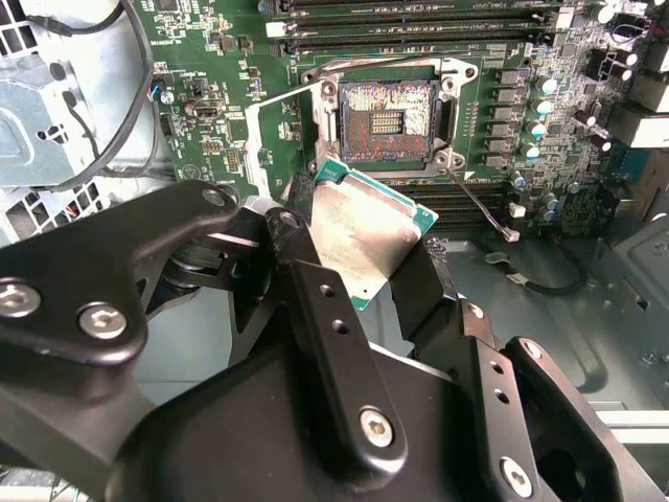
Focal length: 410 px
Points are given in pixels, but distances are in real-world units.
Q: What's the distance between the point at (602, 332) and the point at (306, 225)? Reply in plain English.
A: distance from the point at (602, 332) to the point at (306, 225) is roughly 204 mm
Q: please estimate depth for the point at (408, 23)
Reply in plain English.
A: Judging by eye, the point at (408, 23) is 225 mm from the camera.
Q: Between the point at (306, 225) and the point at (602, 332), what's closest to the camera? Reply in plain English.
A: In the comparison between the point at (306, 225) and the point at (602, 332), the closer to the camera is the point at (306, 225).
